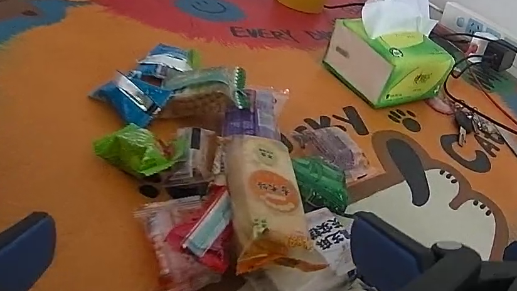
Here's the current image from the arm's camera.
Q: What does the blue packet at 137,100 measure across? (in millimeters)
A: 31 millimeters wide.
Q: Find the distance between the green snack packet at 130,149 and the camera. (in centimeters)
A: I'd say 29.4 centimeters.
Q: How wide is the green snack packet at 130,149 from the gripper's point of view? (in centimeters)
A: Probably around 3.0 centimeters.
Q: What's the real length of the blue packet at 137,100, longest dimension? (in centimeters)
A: Maybe 4.4 centimeters.
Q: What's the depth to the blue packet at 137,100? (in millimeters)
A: Approximately 348 millimeters.
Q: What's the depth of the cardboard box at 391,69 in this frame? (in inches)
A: Approximately 17.4 inches.
